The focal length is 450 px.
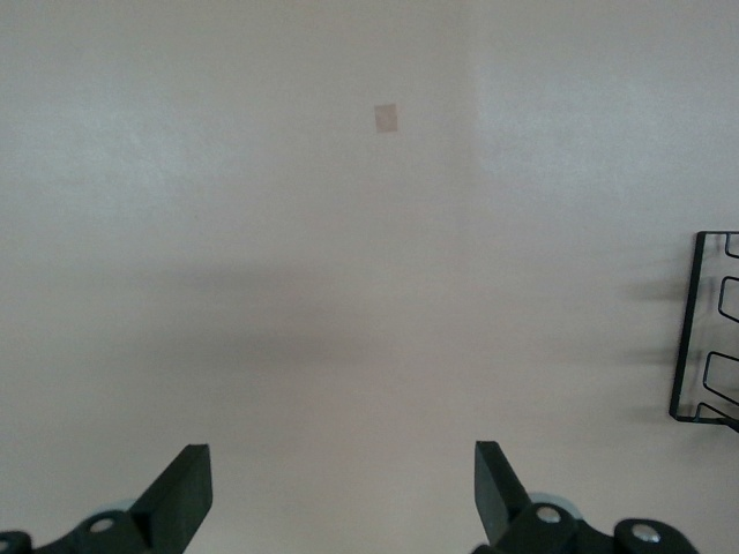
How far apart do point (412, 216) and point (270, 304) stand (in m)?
0.20

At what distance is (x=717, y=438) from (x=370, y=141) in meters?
0.55

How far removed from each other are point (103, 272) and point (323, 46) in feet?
1.26

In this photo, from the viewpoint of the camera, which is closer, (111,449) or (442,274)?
(442,274)

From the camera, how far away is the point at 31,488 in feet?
2.05

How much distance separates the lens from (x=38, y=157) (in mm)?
535

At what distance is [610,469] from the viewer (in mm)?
560

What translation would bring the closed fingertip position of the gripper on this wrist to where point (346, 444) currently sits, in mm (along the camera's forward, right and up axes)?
(414, -24, -149)

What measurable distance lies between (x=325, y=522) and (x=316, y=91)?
0.55 m

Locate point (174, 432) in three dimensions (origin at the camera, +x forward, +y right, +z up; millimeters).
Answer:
(592, -264, -200)

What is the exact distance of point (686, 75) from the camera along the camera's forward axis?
1.544 ft

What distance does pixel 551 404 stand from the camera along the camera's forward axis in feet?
1.80

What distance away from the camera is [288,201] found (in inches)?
20.66

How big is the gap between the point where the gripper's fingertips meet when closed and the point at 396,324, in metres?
0.38

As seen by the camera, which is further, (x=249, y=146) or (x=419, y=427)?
(x=419, y=427)

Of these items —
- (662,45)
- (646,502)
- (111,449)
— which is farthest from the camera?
(111,449)

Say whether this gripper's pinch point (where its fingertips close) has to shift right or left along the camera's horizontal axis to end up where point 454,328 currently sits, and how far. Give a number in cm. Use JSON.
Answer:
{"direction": "right", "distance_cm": 10.8}

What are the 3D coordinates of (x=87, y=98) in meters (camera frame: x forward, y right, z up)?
(0.518, -0.334, 0.215)

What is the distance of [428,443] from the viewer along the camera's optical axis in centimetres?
57.0

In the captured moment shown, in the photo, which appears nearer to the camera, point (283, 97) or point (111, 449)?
point (283, 97)

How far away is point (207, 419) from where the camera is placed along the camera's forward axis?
585mm

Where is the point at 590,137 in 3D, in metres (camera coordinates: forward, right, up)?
(0.489, 0.239, 0.159)

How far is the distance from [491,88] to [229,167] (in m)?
0.31

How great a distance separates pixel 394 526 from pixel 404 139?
49.8 centimetres

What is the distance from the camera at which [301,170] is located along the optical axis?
517 mm

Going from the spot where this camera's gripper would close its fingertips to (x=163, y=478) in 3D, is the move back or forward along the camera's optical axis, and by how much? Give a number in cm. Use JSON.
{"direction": "back", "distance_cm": 3.8}

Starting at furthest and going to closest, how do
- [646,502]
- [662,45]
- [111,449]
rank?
[111,449]
[646,502]
[662,45]
